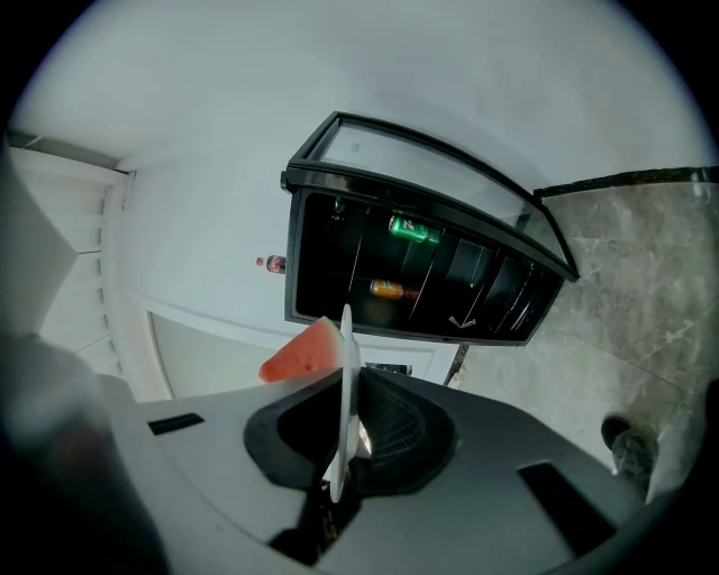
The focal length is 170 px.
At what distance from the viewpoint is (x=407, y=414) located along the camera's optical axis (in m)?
0.065

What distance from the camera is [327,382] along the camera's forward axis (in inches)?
3.24

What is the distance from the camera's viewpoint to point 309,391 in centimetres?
7.0

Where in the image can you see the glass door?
(428, 169)

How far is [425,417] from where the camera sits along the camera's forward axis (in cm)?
5.7

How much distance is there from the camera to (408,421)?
63 mm

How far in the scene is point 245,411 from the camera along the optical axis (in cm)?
4.7

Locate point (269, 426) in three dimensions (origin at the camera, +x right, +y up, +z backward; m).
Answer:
(-0.031, -0.047, -0.043)

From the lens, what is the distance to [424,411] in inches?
2.32

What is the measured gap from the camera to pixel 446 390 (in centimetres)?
6.8

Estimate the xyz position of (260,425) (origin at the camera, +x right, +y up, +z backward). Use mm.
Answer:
(-33, -47, -43)

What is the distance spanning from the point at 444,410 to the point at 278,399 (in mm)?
68
